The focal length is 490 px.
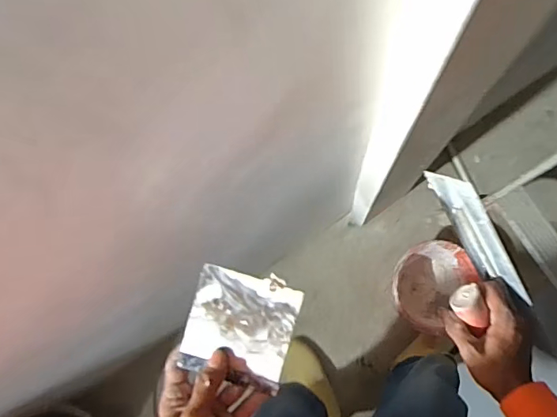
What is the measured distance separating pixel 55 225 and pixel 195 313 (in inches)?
5.62

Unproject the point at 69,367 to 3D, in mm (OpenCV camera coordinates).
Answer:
(-355, 279, 898)

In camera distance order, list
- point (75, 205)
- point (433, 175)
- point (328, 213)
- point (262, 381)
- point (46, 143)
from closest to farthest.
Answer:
1. point (46, 143)
2. point (75, 205)
3. point (262, 381)
4. point (433, 175)
5. point (328, 213)

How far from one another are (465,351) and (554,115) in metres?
1.193

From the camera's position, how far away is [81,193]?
379mm

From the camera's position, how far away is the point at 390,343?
1385 mm

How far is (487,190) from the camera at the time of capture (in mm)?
1405

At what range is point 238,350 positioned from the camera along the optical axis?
471 millimetres

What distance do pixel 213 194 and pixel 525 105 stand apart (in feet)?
4.307

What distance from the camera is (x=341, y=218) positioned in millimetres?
1424

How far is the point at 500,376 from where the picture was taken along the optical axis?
0.514m

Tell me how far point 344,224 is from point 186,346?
1002mm

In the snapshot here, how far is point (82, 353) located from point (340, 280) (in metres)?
0.743

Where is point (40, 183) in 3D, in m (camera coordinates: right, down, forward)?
(-0.146, -0.014, 0.335)

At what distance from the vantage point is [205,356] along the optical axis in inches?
18.82

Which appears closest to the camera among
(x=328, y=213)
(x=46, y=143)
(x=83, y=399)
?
(x=46, y=143)

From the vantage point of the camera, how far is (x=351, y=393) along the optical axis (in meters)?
1.363

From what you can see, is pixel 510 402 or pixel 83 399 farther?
pixel 83 399

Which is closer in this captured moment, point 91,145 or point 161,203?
point 91,145

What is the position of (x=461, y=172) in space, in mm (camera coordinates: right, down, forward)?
(558, -108, 1438)

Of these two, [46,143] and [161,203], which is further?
[161,203]

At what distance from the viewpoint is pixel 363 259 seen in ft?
4.662

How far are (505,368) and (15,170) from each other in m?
0.493
